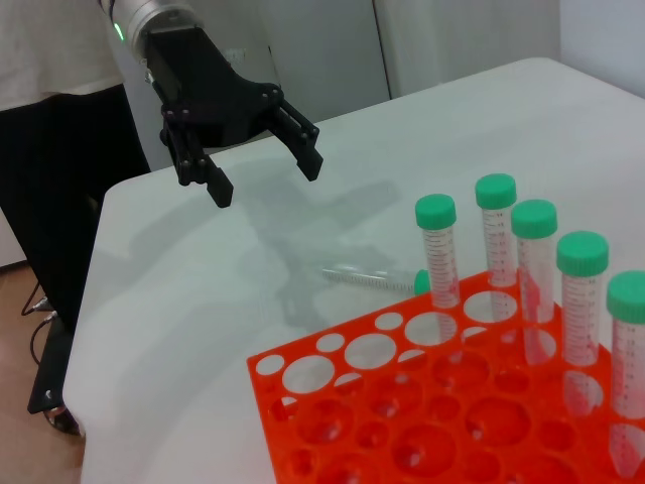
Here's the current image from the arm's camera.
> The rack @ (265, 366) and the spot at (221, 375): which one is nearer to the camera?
rack @ (265, 366)
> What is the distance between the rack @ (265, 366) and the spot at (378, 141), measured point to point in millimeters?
419
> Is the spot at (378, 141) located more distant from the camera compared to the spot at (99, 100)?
No.
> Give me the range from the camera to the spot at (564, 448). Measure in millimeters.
272
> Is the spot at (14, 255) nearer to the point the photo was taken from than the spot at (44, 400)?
No.
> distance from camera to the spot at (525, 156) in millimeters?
620
